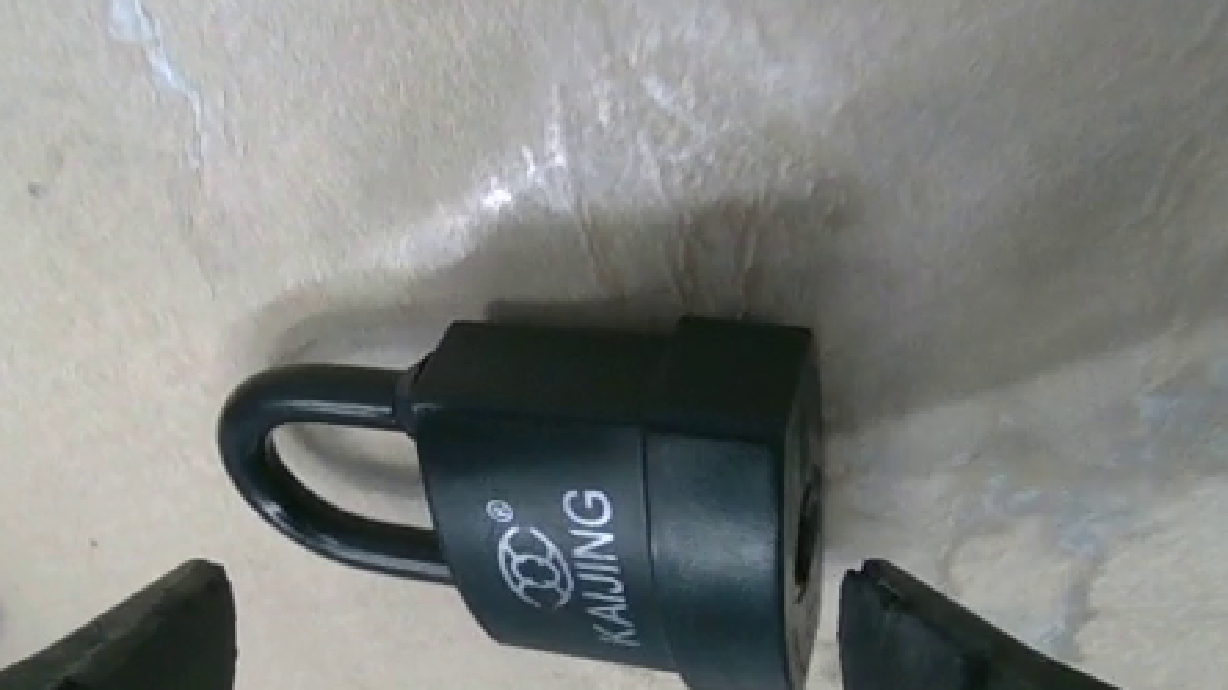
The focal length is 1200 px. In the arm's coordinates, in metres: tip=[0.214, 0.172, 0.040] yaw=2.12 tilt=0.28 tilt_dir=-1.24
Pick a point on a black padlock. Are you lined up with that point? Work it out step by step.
Black padlock: pixel (619, 445)
Spot straight below the gripper: (551, 542)
Error right in the image ~ 0.007 m
Error up in the image ~ 0.018 m
Image right, in the arm's axes = (cos(yaw), sin(yaw)) = (cos(2.12), sin(2.12)) = (-0.522, 0.853)
Image up, in the arm's axes = (-sin(yaw), cos(yaw)) = (-0.853, -0.522)
Move = error right * image right + error up * image up = 0.007 * (-0.522, 0.853) + 0.018 * (-0.853, -0.522) = (-0.019, -0.003) m
New position = tip + move = (0.214, 0.172) + (-0.019, -0.003) = (0.195, 0.169) m
Length of the move = sqrt((-0.019)**2 + (-0.003)**2) = 0.019 m
Lined up (within 0.02 m)? 0.019 < 0.02, so yes
